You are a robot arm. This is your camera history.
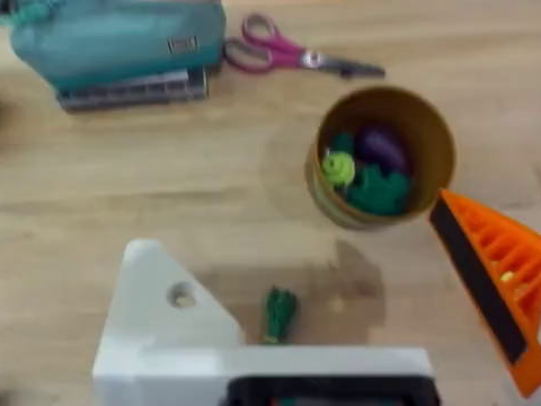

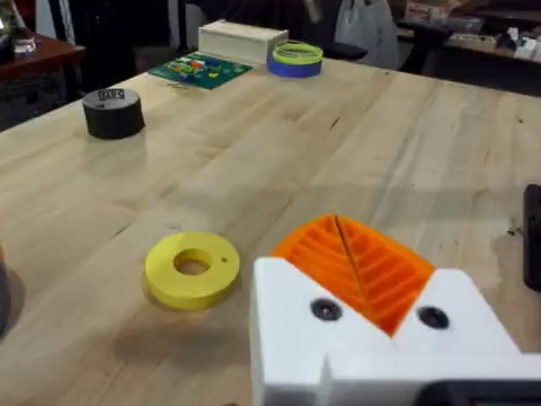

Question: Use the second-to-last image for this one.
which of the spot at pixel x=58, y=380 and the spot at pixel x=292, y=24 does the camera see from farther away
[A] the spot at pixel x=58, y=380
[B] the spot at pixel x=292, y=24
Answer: B

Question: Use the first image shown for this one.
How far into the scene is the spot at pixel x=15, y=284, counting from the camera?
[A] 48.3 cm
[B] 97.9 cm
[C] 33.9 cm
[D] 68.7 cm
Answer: A

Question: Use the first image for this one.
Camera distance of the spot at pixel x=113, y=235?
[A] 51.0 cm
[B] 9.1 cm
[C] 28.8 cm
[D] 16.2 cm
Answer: A

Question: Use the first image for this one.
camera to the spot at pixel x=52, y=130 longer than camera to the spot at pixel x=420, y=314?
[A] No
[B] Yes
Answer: B

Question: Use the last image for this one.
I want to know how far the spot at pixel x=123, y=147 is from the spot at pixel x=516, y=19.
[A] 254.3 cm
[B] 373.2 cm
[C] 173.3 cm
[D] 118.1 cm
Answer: C

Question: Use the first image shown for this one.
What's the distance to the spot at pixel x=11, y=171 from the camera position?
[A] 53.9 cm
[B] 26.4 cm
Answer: A

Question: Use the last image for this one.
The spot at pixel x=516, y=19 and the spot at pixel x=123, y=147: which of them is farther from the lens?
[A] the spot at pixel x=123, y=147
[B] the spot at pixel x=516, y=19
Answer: B

